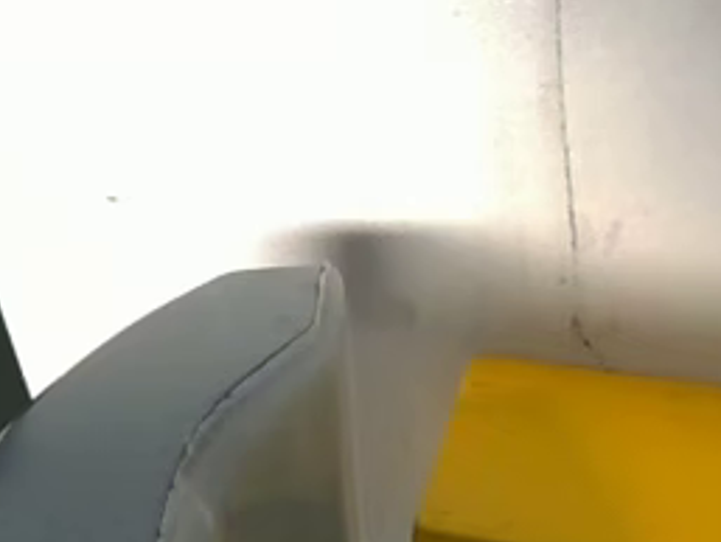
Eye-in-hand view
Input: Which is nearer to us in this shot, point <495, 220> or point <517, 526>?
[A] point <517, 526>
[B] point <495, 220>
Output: [A]
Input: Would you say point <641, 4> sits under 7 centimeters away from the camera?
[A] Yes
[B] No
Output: [B]
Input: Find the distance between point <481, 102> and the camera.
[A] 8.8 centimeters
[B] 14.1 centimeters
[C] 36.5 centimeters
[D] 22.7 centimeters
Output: [B]
